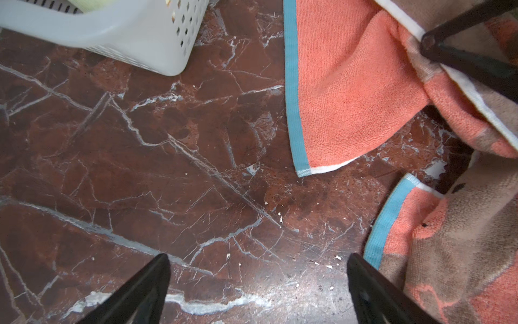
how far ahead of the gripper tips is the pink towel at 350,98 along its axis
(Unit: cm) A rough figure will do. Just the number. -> 12
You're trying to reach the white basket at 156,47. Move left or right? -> left
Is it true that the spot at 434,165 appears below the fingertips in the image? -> no
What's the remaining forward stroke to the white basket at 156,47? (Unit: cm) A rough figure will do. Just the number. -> 9
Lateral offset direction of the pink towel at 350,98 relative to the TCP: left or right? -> right
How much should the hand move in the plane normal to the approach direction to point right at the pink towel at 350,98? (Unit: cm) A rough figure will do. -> 9 right; 6 up
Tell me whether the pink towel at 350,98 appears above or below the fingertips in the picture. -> above
